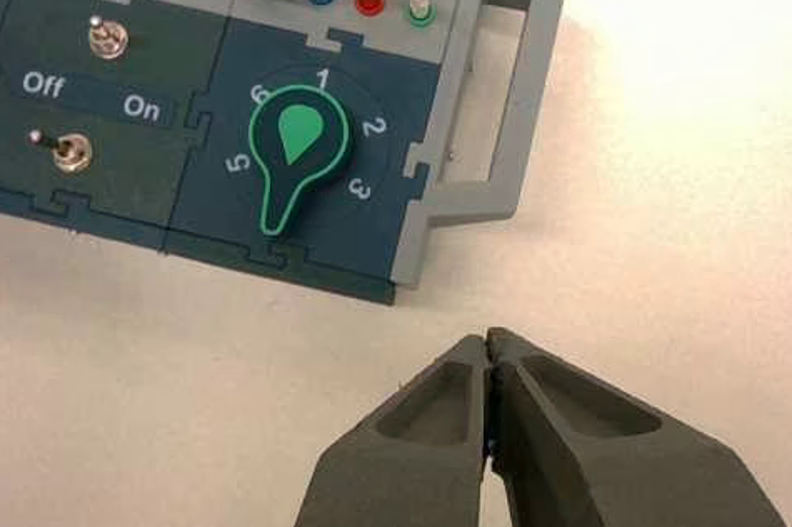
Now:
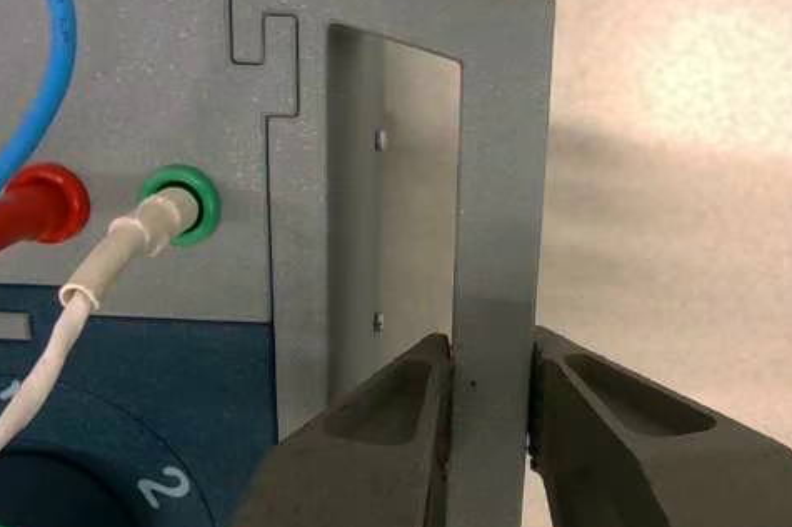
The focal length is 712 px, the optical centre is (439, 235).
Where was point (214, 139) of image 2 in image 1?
out of view
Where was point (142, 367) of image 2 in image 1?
[385, 73]
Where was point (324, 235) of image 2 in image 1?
[470, 26]
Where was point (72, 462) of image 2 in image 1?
[344, 111]
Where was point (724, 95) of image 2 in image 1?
[629, 79]
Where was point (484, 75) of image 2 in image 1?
out of view
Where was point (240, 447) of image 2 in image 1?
[419, 113]
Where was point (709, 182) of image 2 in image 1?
[622, 119]
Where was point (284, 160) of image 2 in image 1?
out of view
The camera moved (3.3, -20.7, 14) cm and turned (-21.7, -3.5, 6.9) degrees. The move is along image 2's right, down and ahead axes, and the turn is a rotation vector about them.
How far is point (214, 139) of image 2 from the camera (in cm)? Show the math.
In image 1: out of view, so can't triangulate
Depth by eye ~ 11.7 cm
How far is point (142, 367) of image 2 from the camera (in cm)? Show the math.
In image 1: (385, 73)
Lens distortion: small
Corrected for the turn = (385, 73) rotated by (21.7, 3.5, -6.9) degrees = (383, -246)
Disparity in y = -246 - 367 = -613 px
Pixels from centre = -246 - 235 = -481 px
Depth = (focal length * move down - pixels from centre * move ahead) / disparity = (712 * (-20.7) - (-481) * 14) / (-613) = (-14738.4 - (-6734)) / (-613) = -8004.4 / (-613) = 13.1 cm
